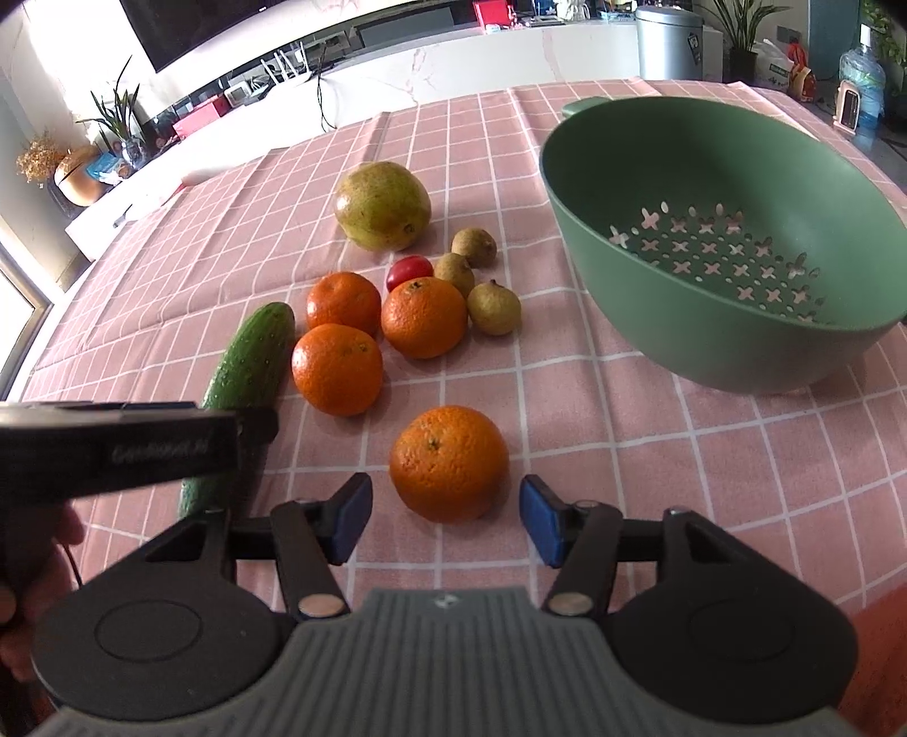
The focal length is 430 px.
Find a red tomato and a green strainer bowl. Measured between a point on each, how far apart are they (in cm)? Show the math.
Red tomato: at (414, 267), depth ≈ 23.5 cm
Green strainer bowl: at (732, 246), depth ≈ 21.7 cm
Offset in the image plane ≈ 20.2 cm
Depth offset = 23.5 - 21.7 = 1.8 cm
Total distance = √(offset in the image plane² + depth offset²) = √(20.2² + 1.8²) = 20.3 cm
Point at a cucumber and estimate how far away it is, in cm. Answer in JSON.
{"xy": [250, 372], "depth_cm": 21.1}
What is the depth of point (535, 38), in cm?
114.6
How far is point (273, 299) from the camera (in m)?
0.289
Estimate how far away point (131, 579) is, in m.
0.052
